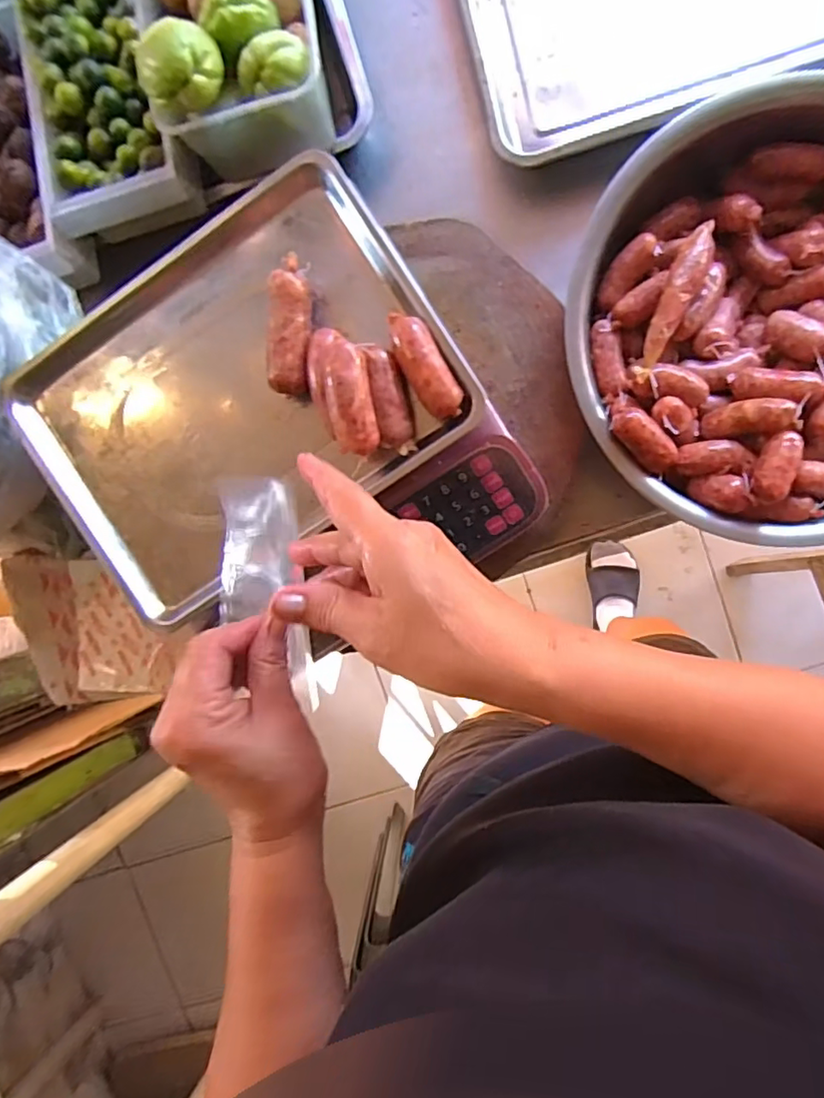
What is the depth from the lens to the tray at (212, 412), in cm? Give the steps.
Opposite edges: (62, 505), (413, 274)
Real size parallel to the image plane ≈ 32.9 cm
Size in pixels = √((413 - 62)² + (505 - 274)²) = 420 px
Focal length ≈ 580 px
Depth = focal length × real size / size in pixels = 580 × 32.9 / 420 = 45.4 cm
